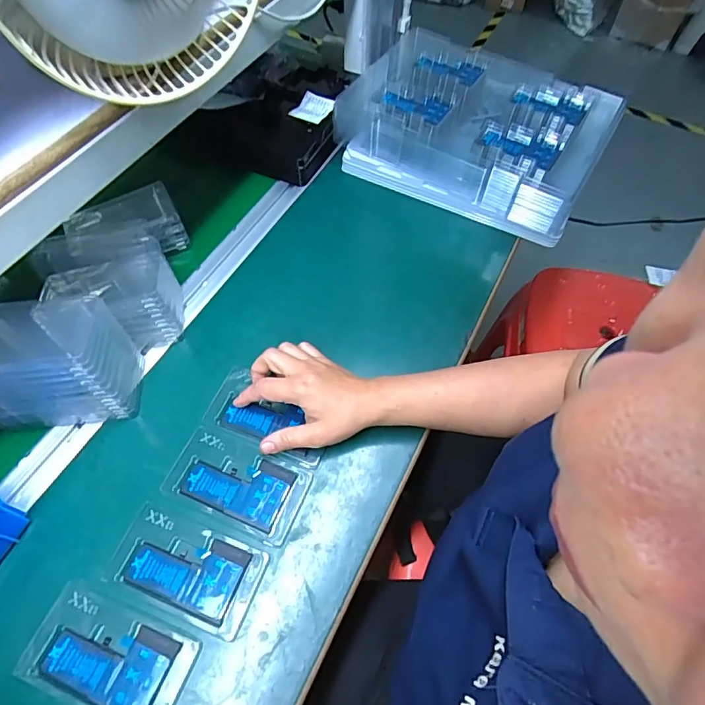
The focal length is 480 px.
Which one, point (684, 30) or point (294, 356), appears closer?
point (294, 356)

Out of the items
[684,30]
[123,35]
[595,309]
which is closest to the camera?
[123,35]

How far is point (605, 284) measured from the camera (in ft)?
2.999

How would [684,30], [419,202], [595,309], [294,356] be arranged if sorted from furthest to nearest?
[684,30] → [595,309] → [419,202] → [294,356]

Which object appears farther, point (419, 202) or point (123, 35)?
point (419, 202)

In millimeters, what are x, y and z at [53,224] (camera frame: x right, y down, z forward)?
(-256, -110, 408)

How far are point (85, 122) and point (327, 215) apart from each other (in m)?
0.335

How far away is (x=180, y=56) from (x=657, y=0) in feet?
6.850

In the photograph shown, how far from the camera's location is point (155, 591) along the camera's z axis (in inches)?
16.15

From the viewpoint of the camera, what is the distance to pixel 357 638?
574mm

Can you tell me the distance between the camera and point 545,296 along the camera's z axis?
2.973 ft

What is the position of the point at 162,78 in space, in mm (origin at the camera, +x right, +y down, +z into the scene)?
(-161, -232, 404)

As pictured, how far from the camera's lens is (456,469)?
2.014ft

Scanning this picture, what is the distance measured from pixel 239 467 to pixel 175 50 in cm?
37.6

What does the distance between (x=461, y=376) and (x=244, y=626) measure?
298 mm

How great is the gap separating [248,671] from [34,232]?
40.4 cm

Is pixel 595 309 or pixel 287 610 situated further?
pixel 595 309

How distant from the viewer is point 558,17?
6.346 feet

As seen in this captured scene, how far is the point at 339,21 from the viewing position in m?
0.756

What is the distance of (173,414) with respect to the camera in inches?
19.81

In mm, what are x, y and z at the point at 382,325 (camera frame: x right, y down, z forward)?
(37, -34, 593)

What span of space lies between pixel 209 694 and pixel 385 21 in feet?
3.196

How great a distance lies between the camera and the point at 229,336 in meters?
0.546
